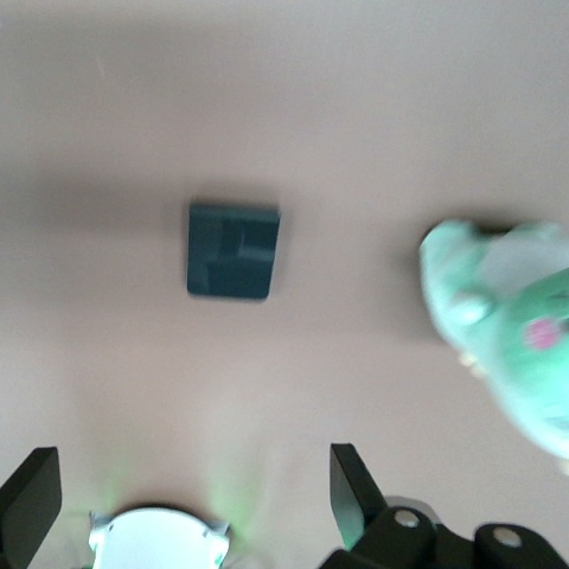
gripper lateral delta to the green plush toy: 182 mm to the right
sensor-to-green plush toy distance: 269 mm
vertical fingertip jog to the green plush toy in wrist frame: 41 mm up
